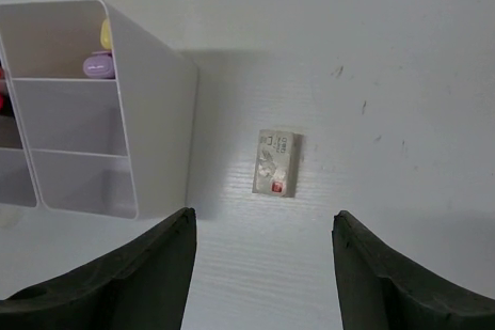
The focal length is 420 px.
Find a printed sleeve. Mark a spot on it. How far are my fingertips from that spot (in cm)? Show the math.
Where the fingertips would meet: pixel (262, 218), depth ≈ 14.9 cm
Printed sleeve: pixel (277, 163), depth ≈ 34.6 cm
Forward = object depth - fingertip depth = 34.6 - 14.9 = 19.7 cm
Right of the fingertips ≈ 0.5 cm
Down from the fingertips ≈ -2.0 cm
Distance = √(forward² + right² + down²) = √(19.7² + 0.5² + (-2.0)²) = 19.8 cm
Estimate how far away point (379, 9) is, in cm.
34.5
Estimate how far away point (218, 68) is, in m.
0.383
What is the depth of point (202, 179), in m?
0.380
